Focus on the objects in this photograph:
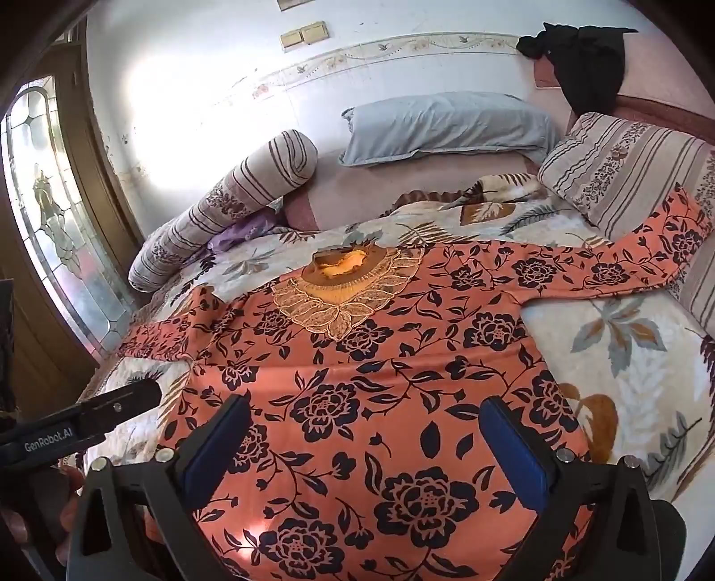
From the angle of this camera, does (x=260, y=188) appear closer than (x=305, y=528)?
No

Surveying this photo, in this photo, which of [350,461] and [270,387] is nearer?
[350,461]

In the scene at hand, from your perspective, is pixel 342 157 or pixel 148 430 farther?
pixel 342 157

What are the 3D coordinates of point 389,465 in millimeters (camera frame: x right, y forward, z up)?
(23, 208, -128)

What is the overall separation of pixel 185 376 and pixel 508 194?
2.675ft

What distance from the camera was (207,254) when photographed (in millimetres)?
770

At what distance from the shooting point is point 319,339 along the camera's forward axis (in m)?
0.378

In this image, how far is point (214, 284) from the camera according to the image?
64.6 centimetres

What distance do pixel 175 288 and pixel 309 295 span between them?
541mm

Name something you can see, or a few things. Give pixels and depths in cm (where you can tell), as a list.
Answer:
- leaded glass door [54, 215]
- striped pillow [626, 179]
- grey pillow [447, 125]: 52.5 cm
- bolster [233, 206]: 62.2 cm
- black garment [586, 63]
- quilt [626, 358]

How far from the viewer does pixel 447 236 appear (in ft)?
1.737

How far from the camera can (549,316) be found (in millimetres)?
297

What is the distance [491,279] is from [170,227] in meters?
0.821

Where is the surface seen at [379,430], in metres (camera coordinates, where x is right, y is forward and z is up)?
(0.015, 0.238, -0.106)

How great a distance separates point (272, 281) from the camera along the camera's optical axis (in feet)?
1.763

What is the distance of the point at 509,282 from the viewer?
36.1 cm

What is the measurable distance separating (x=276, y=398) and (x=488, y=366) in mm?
239

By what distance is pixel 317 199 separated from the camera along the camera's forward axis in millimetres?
713
